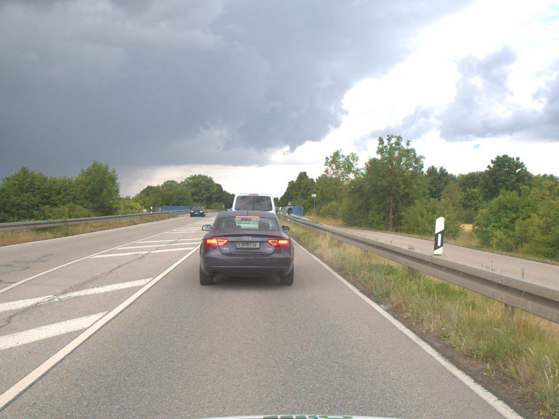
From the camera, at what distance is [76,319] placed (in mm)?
7590

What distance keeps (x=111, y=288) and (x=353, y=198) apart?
33438 millimetres

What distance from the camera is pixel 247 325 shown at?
7.34 metres

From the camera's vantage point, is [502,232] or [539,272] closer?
[539,272]

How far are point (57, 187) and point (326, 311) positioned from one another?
42.3 metres

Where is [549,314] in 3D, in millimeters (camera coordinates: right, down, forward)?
(2561, 951, 5368)

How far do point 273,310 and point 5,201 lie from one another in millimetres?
42512

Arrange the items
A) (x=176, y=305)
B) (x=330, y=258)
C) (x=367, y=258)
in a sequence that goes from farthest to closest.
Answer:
(x=330, y=258) → (x=367, y=258) → (x=176, y=305)

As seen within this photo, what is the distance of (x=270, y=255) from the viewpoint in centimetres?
990

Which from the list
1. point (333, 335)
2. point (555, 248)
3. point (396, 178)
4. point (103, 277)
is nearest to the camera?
point (333, 335)

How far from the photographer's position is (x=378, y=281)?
1008 centimetres

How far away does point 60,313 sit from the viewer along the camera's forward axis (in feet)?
26.0

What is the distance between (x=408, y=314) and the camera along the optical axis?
25.3 feet

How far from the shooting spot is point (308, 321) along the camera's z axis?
7.59m

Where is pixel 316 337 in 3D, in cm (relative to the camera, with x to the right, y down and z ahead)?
(44, 143, 664)

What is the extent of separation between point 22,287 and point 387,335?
7.01 metres

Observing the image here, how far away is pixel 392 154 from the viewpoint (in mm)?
34982

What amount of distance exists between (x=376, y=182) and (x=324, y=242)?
17873 mm

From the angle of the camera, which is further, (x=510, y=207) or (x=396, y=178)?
(x=396, y=178)

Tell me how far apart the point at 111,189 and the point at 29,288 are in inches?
1591

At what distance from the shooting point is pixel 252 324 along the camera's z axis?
7302 millimetres

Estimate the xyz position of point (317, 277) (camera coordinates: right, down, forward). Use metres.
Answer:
(0.82, 1.41, 12.20)

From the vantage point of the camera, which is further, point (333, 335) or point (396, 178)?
point (396, 178)
